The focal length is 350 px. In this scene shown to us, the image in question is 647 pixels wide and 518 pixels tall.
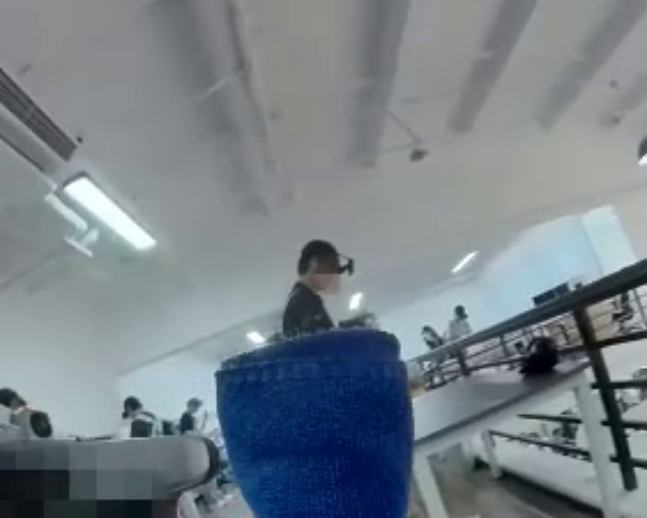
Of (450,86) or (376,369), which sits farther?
(450,86)

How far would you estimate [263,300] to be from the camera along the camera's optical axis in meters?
4.252

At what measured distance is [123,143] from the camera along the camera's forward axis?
109.19 inches

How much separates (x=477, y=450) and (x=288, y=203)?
3.588 meters

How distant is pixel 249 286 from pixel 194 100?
7.408ft

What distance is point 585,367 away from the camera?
3.569 ft

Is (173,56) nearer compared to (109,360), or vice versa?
(173,56)

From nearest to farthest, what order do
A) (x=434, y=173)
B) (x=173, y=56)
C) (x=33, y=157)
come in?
1. (x=33, y=157)
2. (x=173, y=56)
3. (x=434, y=173)

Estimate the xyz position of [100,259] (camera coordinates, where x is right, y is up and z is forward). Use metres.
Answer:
(-2.495, 0.109, 3.642)

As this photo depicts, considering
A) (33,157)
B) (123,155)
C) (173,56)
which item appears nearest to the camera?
(33,157)

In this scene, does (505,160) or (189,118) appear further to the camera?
(505,160)

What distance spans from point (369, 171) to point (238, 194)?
5.897 ft

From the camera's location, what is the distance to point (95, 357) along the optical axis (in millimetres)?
3687

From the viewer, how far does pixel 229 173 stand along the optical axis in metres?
3.753

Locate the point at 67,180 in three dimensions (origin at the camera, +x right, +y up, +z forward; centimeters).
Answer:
(-169.5, 61.2, 213.6)

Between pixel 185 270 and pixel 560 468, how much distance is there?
4302 millimetres

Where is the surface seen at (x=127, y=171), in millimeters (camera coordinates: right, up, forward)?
(-1740, 856, 3031)

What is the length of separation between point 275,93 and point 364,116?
3.945 ft

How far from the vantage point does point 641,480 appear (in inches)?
38.84

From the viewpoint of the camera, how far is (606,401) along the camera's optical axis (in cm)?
112.2

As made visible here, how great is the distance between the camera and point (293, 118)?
11.856 ft

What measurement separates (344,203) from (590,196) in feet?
12.914

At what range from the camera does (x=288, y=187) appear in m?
4.280
